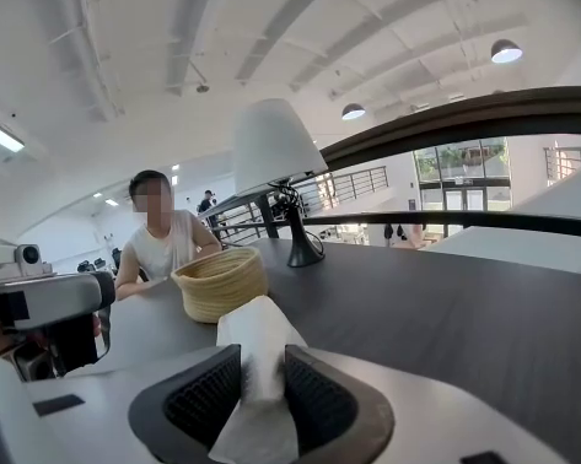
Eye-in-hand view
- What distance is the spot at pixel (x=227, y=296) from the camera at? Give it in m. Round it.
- Around 0.26 m
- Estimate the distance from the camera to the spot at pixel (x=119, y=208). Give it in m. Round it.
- Around 3.70 m
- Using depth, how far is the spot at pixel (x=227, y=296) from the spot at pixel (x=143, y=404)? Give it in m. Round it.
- Around 0.23 m
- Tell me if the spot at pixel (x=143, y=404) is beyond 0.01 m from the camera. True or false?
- True
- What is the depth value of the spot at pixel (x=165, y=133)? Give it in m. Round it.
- Around 2.81 m
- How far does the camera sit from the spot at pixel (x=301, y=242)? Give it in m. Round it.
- Around 0.45 m
